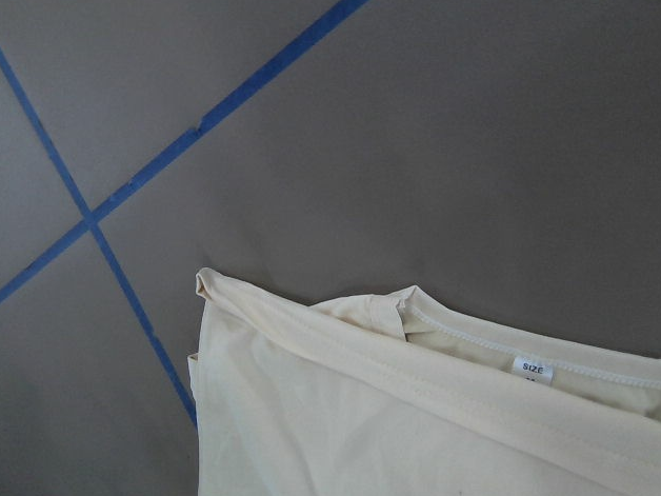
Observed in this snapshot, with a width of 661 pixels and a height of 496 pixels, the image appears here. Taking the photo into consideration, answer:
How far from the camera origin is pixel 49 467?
0.471 metres

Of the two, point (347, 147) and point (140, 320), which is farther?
point (140, 320)

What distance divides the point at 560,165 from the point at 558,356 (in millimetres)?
100

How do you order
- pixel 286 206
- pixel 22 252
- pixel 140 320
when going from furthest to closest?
pixel 22 252 > pixel 140 320 > pixel 286 206

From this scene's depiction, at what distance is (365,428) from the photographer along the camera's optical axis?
12.25 inches

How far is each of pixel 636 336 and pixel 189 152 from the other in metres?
0.282

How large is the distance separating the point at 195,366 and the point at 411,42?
0.256m

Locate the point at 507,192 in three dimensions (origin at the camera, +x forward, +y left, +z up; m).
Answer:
(0.254, -0.093, 0.029)

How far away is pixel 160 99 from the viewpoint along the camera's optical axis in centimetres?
32.4

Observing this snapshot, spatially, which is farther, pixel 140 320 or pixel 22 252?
pixel 22 252

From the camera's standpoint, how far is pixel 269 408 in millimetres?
339

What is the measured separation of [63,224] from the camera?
391 mm

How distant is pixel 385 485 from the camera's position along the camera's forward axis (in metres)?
0.314

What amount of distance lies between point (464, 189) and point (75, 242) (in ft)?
1.006

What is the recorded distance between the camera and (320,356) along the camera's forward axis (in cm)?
31.0

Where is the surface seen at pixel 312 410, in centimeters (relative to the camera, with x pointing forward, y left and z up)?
(32.5, 1.2, -10.8)

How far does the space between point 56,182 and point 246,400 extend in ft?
0.749

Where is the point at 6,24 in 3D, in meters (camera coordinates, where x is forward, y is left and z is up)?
(0.373, 0.250, 0.173)

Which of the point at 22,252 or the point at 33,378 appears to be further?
the point at 33,378

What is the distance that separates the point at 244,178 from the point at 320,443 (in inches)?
7.21

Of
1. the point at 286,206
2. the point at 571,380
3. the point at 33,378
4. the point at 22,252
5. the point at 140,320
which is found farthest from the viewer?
the point at 33,378

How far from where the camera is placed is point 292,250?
1.027 ft

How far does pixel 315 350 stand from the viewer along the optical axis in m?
0.311
